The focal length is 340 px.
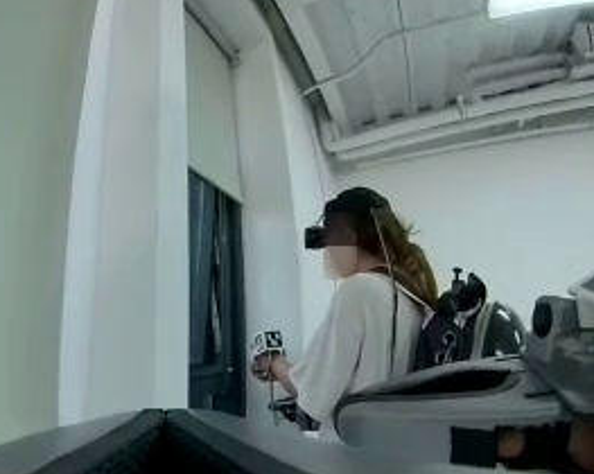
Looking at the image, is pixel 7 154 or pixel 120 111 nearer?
pixel 7 154

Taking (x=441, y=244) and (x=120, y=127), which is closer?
(x=120, y=127)

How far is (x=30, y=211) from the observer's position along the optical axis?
416mm

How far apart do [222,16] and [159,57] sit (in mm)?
948

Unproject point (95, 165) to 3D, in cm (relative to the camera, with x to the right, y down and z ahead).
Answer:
(-35.0, -13.6, 53.2)

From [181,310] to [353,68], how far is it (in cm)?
200.3

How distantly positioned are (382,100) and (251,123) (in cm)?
149.7

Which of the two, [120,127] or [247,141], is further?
[247,141]

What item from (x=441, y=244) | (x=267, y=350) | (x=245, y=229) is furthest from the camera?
(x=441, y=244)

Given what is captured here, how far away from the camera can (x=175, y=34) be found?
62.2cm

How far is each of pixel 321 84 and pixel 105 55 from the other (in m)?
1.55

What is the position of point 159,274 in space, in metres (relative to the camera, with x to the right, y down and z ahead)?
(-0.192, 0.054, 0.457)

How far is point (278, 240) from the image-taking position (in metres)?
1.22

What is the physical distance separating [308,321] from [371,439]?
1.05m

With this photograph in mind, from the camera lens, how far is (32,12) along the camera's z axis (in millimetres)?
445

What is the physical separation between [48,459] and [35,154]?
56.3cm

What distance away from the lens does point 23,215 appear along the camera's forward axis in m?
0.40

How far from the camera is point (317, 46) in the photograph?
167.8 centimetres

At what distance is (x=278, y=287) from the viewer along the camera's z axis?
1183 millimetres

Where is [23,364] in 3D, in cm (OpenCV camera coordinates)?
(-38.1, 19.5, 36.5)

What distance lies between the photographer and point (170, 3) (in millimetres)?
635

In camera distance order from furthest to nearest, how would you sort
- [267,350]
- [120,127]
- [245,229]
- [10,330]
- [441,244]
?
[441,244] > [245,229] > [267,350] > [120,127] > [10,330]

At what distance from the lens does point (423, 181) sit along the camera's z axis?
2622 mm
